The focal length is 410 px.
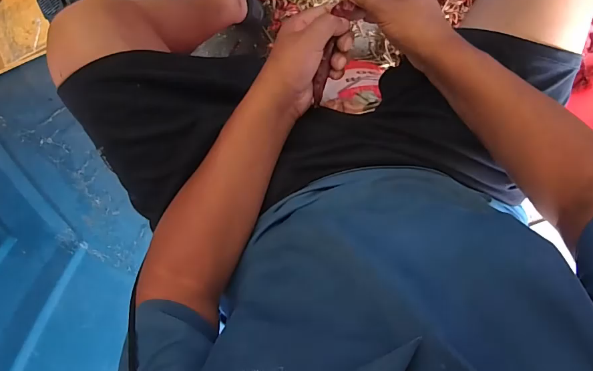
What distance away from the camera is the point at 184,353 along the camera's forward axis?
0.977ft

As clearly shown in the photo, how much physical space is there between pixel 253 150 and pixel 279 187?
0.05m

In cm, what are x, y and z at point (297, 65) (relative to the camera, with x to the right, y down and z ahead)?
(0.1, -11.7, 38.8)

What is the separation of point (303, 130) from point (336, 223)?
5.49 inches

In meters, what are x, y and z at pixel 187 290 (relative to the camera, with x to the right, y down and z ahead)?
(-0.101, 0.099, 0.365)

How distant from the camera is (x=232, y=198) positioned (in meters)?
0.39

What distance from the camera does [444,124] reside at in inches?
17.17

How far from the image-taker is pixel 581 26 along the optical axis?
1.113 ft

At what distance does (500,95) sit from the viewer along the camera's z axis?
336mm

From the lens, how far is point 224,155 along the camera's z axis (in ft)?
1.28

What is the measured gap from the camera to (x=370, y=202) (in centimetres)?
36.7

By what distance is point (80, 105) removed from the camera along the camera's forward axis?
1.267 ft

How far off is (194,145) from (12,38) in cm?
42.0

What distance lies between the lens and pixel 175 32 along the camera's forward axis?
48.5 centimetres

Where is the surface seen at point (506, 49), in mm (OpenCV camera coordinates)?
(229, -141, 385)
